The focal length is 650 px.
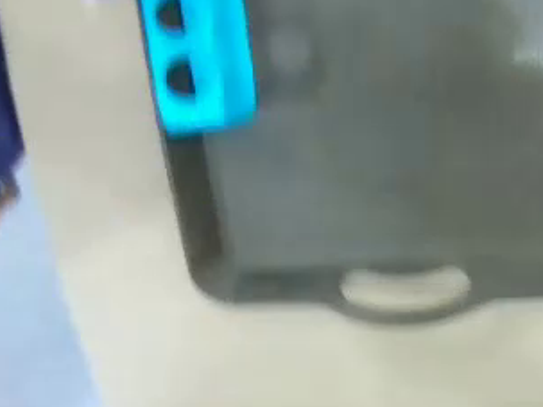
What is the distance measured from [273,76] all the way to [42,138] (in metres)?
0.186

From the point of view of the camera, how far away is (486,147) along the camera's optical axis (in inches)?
15.31

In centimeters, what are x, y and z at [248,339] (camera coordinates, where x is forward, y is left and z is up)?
(47.9, 1.8, -10.1)

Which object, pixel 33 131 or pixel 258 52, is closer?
pixel 258 52

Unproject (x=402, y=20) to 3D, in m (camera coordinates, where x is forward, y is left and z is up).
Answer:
(0.378, -0.077, 0.112)

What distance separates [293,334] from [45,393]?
1566 millimetres

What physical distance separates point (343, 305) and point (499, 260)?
0.107 metres

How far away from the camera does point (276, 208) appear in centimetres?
43.7

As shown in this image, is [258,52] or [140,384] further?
[140,384]

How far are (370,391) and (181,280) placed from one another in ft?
0.536

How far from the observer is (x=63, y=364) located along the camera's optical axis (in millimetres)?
1743

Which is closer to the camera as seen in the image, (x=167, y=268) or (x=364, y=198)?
(x=364, y=198)

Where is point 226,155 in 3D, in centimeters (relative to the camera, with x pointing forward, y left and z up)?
(43.4, 3.0, 3.3)

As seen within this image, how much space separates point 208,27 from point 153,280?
0.689ft

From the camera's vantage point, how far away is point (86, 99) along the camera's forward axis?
1.482 ft

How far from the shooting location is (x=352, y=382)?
469 millimetres

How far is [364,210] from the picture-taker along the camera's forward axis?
0.421 metres

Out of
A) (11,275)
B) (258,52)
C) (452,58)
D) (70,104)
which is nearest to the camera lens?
(452,58)

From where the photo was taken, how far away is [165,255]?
47.5cm

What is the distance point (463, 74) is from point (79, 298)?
0.337 m

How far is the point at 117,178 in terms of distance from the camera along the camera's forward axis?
0.465 meters

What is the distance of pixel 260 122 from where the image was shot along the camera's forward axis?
420 mm

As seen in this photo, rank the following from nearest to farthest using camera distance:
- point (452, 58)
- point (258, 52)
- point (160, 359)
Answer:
point (452, 58) < point (258, 52) < point (160, 359)
